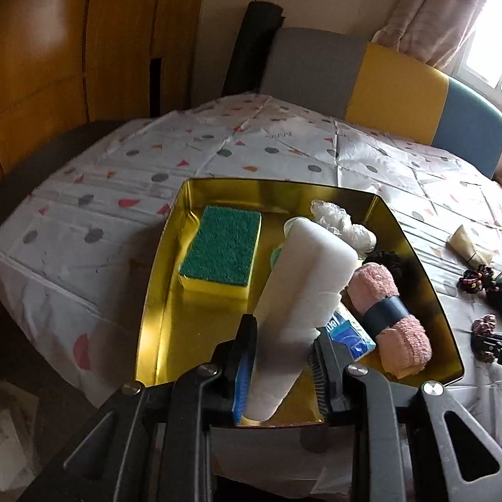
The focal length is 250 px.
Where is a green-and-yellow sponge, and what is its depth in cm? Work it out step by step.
Pixel: (219, 260)
Endpoints: (190, 245), (254, 256)
Size in pixels = √((254 - 190)² + (256 - 245)²) = 65 px
Real size ≈ 6.8 cm
Depth = focal length · real size / size in pixels = 250 · 6.8 / 65 = 26.2 cm
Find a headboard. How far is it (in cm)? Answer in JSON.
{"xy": [352, 79], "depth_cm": 79.2}
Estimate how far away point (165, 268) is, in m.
0.23
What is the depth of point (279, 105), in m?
0.72
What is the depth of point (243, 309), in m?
0.24
